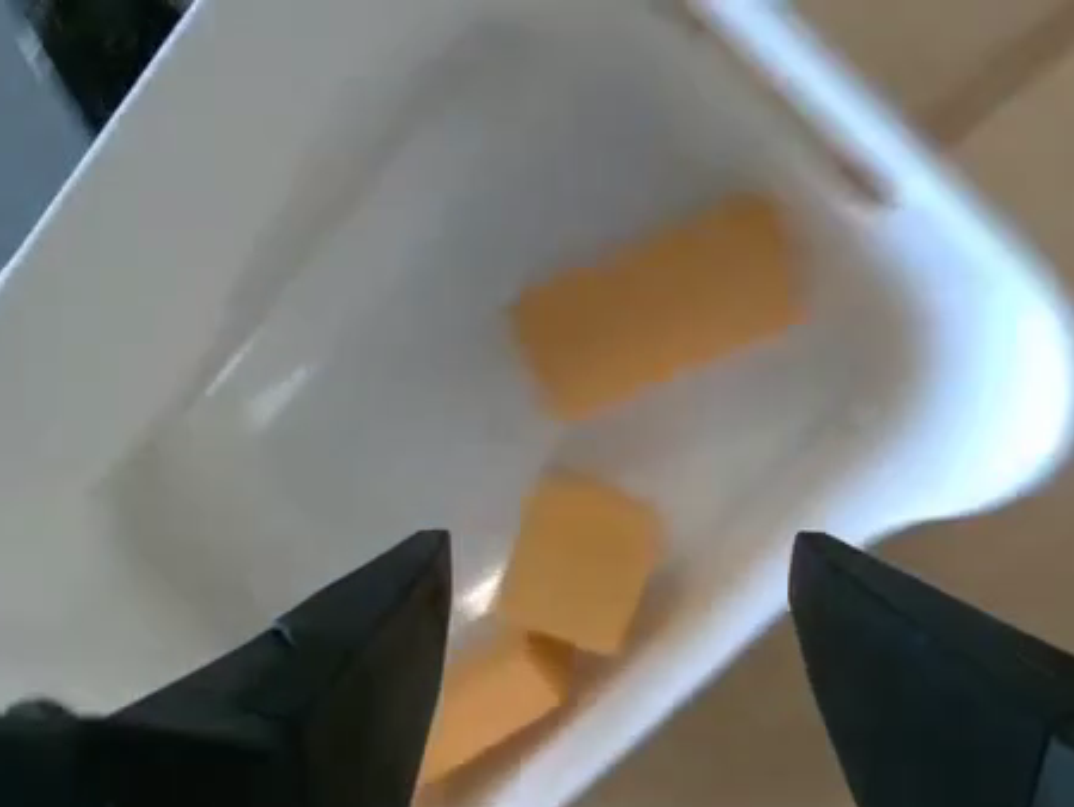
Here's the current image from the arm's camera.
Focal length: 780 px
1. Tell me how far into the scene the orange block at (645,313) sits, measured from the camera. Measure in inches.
7.0
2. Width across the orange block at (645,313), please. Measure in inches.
1.2
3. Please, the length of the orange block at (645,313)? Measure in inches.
2.6
